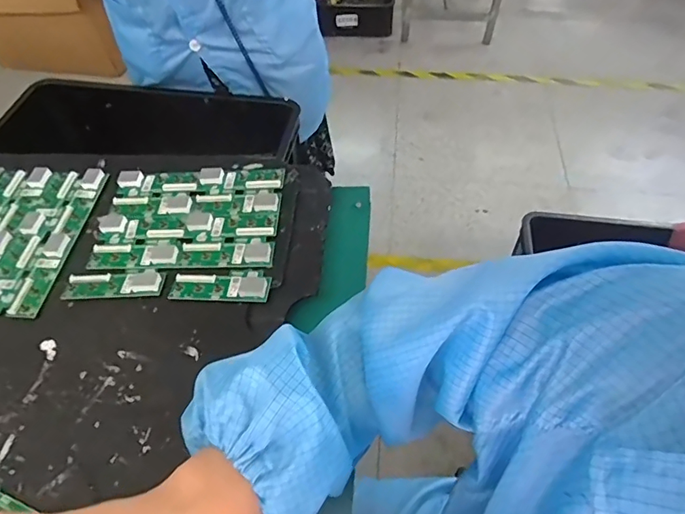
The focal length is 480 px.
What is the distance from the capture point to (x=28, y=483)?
385mm

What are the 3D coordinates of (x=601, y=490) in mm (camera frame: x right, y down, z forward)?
(107, 97, 198)

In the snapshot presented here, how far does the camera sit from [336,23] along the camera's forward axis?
2.028 m

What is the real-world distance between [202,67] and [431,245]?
0.885m

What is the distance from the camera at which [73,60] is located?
1933 millimetres

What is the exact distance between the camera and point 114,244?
1.718ft

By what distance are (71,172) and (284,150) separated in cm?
41.7

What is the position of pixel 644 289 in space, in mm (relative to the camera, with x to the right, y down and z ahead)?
(146, 16, 231)

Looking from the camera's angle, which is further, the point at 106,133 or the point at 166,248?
the point at 106,133

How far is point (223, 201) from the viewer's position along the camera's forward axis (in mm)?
545

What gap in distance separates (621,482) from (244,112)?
3.159ft

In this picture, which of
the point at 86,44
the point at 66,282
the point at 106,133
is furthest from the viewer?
the point at 86,44

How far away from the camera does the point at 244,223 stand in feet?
1.725

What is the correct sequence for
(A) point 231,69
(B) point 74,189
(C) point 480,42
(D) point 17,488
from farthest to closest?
(C) point 480,42 > (A) point 231,69 > (B) point 74,189 > (D) point 17,488

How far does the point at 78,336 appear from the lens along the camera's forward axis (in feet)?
1.516

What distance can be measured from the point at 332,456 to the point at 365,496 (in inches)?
13.59

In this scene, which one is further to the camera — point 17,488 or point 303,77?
point 303,77

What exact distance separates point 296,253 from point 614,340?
0.333 metres

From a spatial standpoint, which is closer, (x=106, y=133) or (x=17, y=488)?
(x=17, y=488)

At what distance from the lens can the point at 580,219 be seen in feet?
3.730

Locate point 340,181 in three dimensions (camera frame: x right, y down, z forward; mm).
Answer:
(-6, -266, 1684)

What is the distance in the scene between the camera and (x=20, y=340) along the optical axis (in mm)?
464

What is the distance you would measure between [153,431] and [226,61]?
0.729 metres
